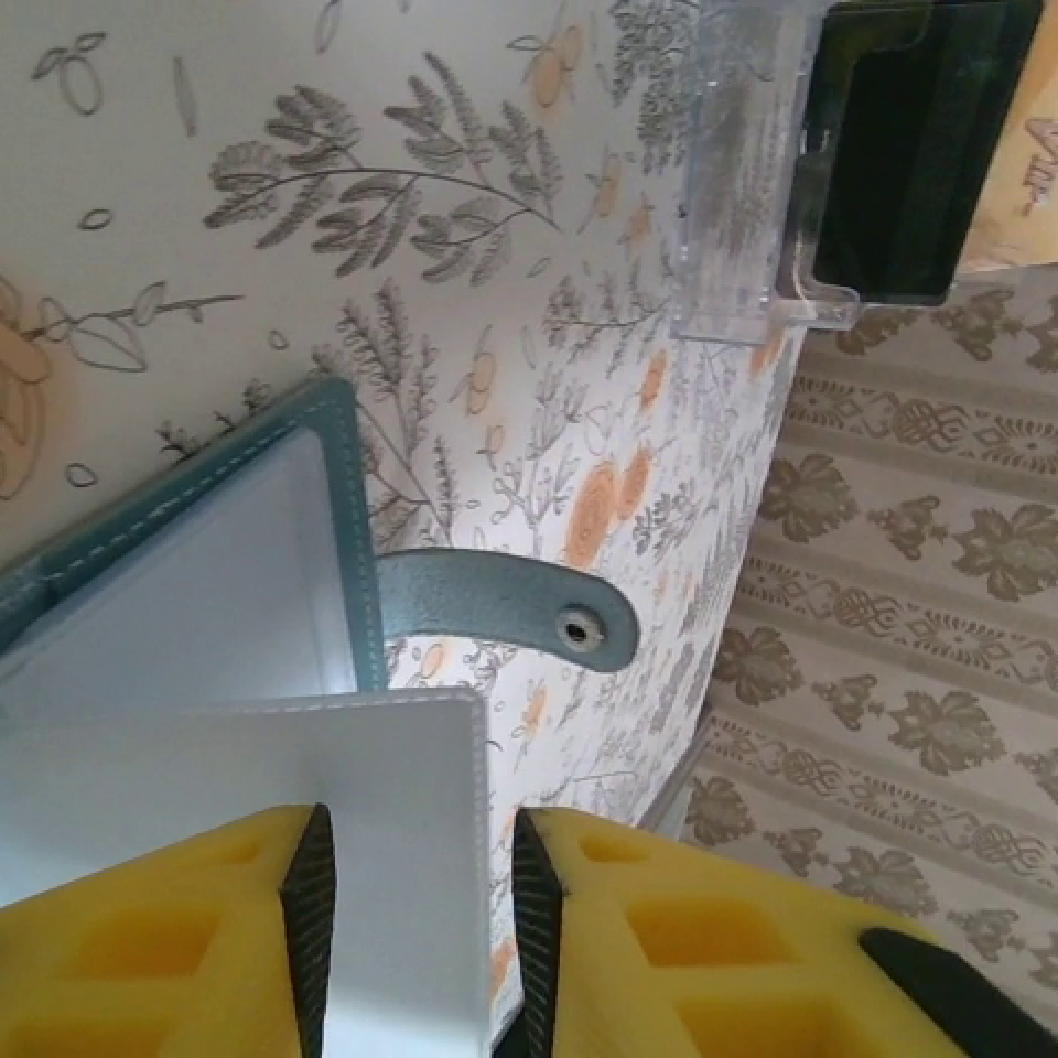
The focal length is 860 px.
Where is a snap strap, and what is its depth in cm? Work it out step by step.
Position in the image: (523, 611)
Opposite edges: (380, 584), (641, 627)
Size in pixels = sqrt((641 - 380)^2 + (627 - 584)^2) = 265 px
True size: about 4.9 cm
Depth = focal length * true size / size in pixels = 860 * 4.9 / 265 = 15.9 cm
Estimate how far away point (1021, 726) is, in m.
0.59
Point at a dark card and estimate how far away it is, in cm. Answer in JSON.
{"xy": [909, 144], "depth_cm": 25.4}
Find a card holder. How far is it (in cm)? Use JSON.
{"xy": [27, 607], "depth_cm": 10.0}
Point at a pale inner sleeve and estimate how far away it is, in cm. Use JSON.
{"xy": [247, 772], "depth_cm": 9.0}
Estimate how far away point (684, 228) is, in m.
0.27
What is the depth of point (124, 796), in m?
0.09
